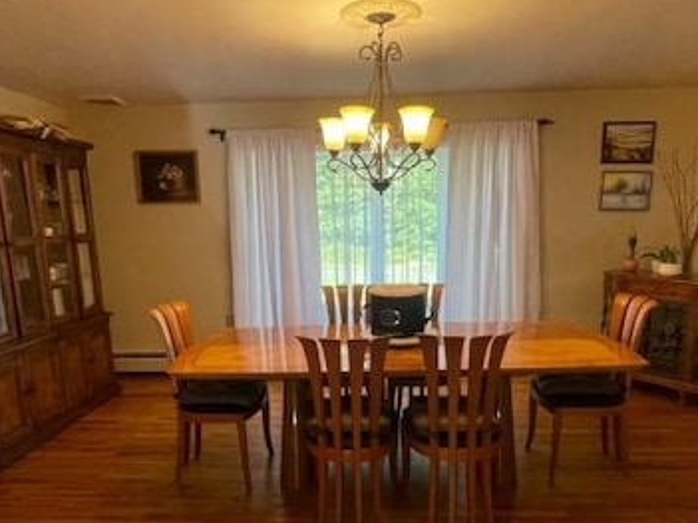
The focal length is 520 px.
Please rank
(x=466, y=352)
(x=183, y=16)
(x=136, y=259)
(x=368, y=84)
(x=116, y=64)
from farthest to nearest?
1. (x=136, y=259)
2. (x=368, y=84)
3. (x=116, y=64)
4. (x=183, y=16)
5. (x=466, y=352)

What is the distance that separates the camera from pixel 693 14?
2.62 m

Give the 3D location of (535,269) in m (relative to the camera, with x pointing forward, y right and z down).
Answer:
(4.21, 1.53, 0.09)

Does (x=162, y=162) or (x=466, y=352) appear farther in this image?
(x=162, y=162)

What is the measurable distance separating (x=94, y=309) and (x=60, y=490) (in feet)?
5.41

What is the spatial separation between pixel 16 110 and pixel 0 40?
4.24 ft

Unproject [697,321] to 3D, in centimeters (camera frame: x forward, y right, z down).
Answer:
(348, 240, 42)

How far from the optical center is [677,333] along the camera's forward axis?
11.9 ft

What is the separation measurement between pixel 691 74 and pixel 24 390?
193 inches

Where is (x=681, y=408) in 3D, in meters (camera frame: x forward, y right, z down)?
(3.49, 2.33, 1.04)

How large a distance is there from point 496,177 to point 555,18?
1.64 m

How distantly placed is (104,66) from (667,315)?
4.10 meters

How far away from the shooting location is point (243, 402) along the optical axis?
2.64m

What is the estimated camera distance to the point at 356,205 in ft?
14.2

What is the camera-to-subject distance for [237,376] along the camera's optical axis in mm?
2249

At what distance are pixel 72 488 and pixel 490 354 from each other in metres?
2.29

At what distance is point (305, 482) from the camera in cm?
268

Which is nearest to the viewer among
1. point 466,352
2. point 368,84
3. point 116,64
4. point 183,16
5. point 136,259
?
point 466,352

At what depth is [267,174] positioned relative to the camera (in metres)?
4.34

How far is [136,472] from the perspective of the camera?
2860 mm

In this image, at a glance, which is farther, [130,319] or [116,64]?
[130,319]

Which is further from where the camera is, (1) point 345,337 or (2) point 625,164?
(2) point 625,164

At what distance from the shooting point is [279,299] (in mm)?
4417
